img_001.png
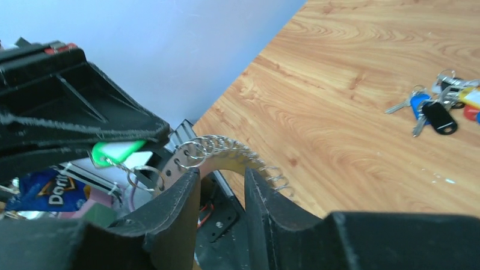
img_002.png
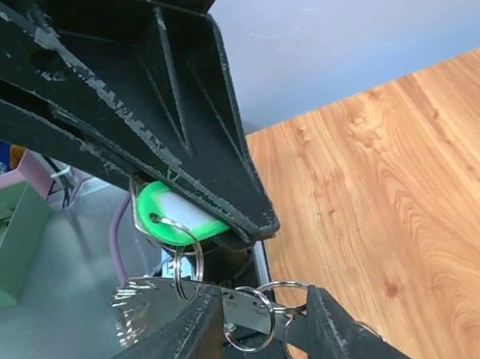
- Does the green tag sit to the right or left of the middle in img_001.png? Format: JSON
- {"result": "left"}
